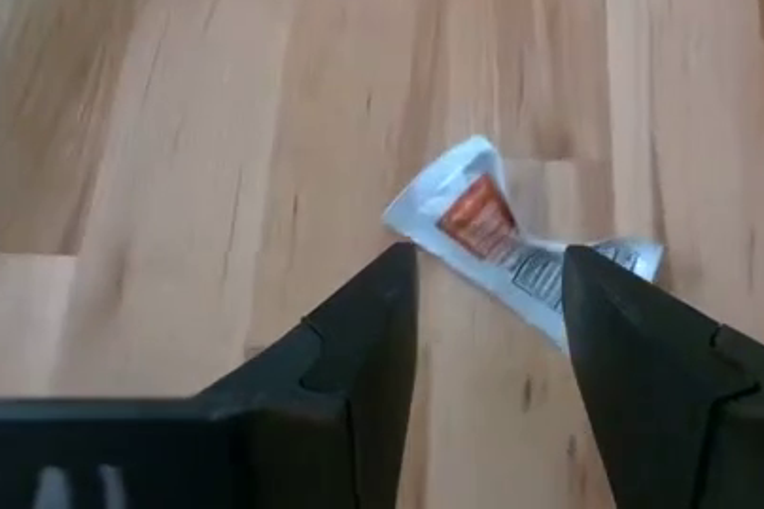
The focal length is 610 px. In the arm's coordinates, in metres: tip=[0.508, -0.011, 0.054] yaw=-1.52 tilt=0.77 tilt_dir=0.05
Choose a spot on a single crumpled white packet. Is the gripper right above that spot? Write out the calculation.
Single crumpled white packet: pixel (496, 237)
Where the gripper would land: (487, 321)
Offset right in the picture ~ 0.003 m
Offset up in the picture ~ 0.020 m
Picture right, in the arm's axes = (cos(yaw), sin(yaw)) = (cos(-1.52), sin(-1.52)) = (0.051, -0.999)
Picture up, in the arm's axes = (-sin(yaw), cos(yaw)) = (0.999, 0.051)
Move = offset right * picture right + offset up * picture up = 0.003 * (0.051, -0.999) + 0.020 * (0.999, 0.051) = (0.020, -0.002) m
Goal = tip + move = (0.508, -0.011) + (0.020, -0.002) = (0.528, -0.013) m
Distance to move = sqrt(0.020**2 + (-0.002)**2) = 0.02010 m
Lined up (within 0.02 m)? 0.02010 >= 0.02, so no
